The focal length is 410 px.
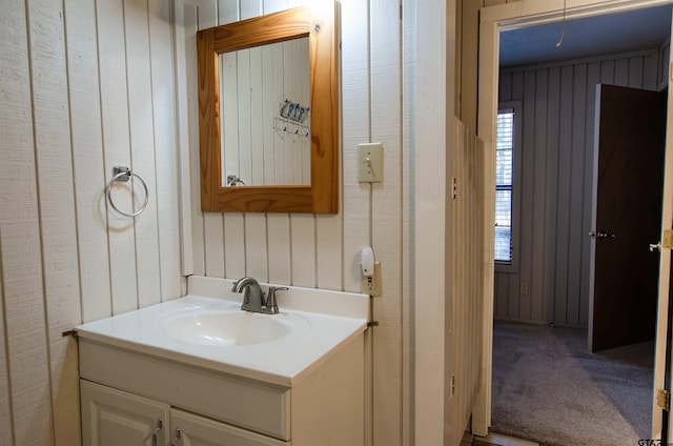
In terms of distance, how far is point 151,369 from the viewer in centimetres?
120

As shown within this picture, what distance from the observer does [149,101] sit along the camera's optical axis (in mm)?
1566

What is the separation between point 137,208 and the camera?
1.54 meters

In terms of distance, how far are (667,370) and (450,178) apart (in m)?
1.56

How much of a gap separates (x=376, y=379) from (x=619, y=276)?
8.73 feet

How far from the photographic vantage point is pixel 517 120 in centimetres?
384

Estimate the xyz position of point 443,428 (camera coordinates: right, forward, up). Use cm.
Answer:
(35, 135, -67)

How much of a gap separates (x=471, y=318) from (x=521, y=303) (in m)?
2.40

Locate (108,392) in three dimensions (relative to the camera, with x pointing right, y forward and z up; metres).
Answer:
(-0.71, 1.30, -0.53)

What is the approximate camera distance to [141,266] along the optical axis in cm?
157

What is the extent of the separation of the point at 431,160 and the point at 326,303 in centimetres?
61

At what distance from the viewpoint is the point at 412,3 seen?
1310mm

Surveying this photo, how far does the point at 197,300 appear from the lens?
1694 mm

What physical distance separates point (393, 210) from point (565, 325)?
321cm

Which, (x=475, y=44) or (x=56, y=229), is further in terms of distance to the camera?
(x=475, y=44)

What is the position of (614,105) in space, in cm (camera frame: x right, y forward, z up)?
(204, 304, 86)

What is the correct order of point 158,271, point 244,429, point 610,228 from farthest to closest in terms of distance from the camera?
point 610,228
point 158,271
point 244,429

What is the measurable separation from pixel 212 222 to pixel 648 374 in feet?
9.65

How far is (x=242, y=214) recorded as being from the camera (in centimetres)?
162

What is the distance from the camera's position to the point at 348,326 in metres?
1.34

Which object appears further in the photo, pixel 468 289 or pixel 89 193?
pixel 468 289

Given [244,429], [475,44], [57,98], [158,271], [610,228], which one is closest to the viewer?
[244,429]

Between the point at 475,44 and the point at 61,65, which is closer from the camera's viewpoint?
the point at 61,65
